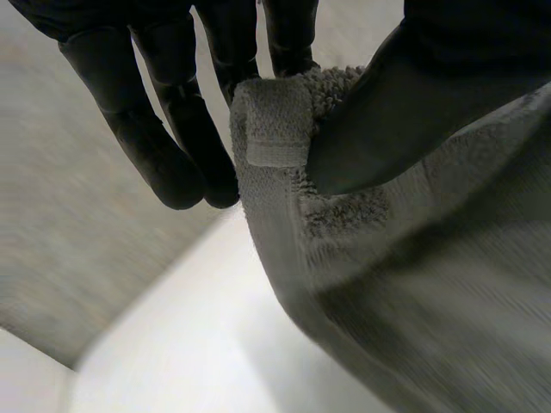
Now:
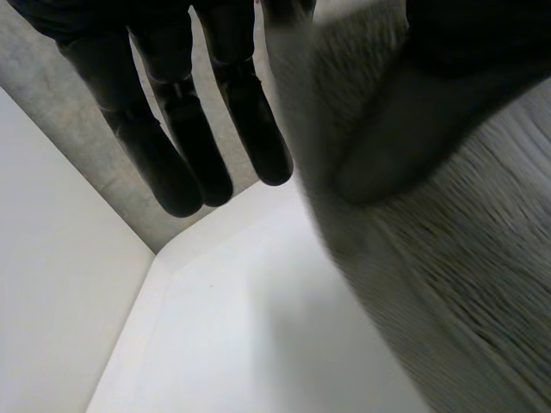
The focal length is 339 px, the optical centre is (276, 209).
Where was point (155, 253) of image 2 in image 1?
[73, 369]
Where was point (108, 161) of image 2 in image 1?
[9, 291]
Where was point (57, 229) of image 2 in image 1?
out of view
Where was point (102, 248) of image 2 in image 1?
[16, 386]
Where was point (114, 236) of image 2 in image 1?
[27, 367]
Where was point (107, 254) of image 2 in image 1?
[22, 390]
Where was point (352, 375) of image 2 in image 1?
out of view
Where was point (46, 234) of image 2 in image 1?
out of view
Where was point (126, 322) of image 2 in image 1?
out of view
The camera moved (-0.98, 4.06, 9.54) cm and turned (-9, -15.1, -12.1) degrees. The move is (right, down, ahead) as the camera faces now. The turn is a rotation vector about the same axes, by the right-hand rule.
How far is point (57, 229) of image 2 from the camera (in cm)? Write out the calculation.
Same point in image 1: out of view, so can't triangulate
Depth ≈ 41.7 cm
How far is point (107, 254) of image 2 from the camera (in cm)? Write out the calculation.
Same point in image 1: (22, 390)
Lens distortion: small
Corrected for the turn = (22, 390) rotated by (9, 15.1, 12.1) degrees = (129, 270)
Shift in x = 129 − 107 = 22 px
Pixels from centre = 129 − 276 = -147 px
Depth = (focal length × move right − pixels from centre × move ahead) ÷ shift = (339 × (-0.98) − (-147) × 9.54) ÷ 22 = (-332.22 − (-1402.38)) ÷ 22 = 1070.16 ÷ 22 = 48.6 cm
